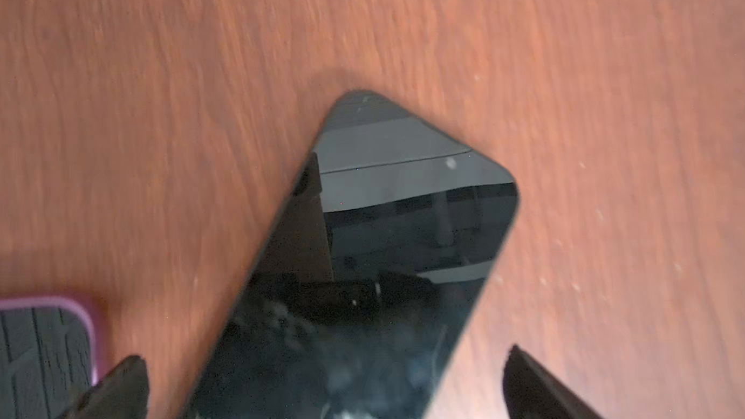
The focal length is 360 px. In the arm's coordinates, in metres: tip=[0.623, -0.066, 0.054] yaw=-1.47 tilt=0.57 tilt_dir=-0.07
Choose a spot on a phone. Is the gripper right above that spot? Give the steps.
Phone: at (378, 262)
Spot straight below the gripper: (319, 321)
Offset right in the picture ≈ 0.022 m
Offset up in the picture ≈ 0.019 m
Picture right, in the arm's axes = (cos(yaw), sin(yaw)) = (cos(-1.47), sin(-1.47)) = (0.101, -0.995)
Picture up, in the arm's axes = (-sin(yaw), cos(yaw)) = (0.995, 0.101)
Move = offset right * picture right + offset up * picture up = 0.022 * (0.101, -0.995) + 0.019 * (0.995, 0.101) = (0.021, -0.020) m
Target = tip + move = (0.623, -0.066) + (0.021, -0.020) = (0.644, -0.086) m
Distance to move = sqrt(0.021^2 + (-0.020)^2) = 0.029 m
Lined up (within 0.02 m)? 0.029 >= 0.02, so no
